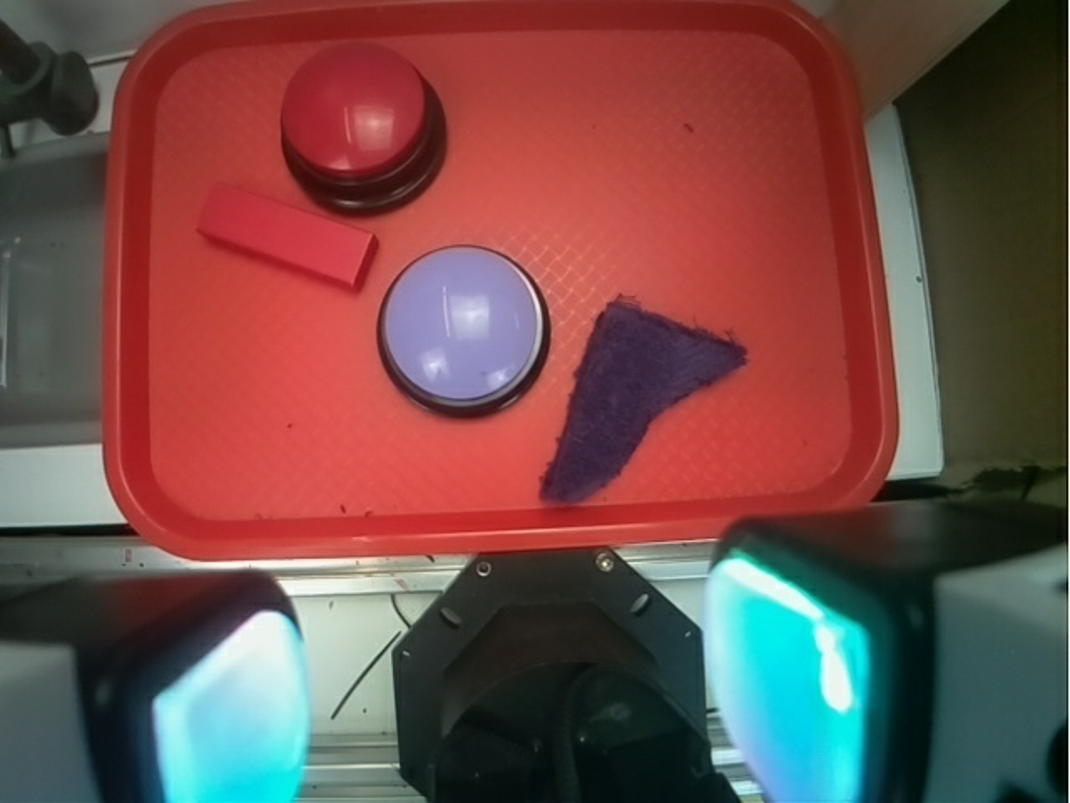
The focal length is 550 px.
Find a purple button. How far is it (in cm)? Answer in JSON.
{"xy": [460, 327], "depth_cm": 25.4}
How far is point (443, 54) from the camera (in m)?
0.29
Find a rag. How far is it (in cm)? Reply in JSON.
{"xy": [634, 393], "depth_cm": 27.6}
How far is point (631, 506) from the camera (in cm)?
28.0
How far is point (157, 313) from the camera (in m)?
0.28
